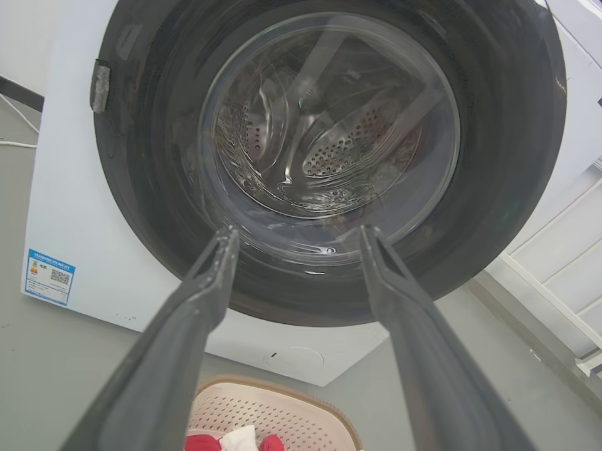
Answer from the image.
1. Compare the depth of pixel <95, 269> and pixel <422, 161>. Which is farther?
Pixel <95, 269>
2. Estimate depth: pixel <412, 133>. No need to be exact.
385 mm
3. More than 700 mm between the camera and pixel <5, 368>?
No
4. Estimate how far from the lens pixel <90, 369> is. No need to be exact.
529 mm
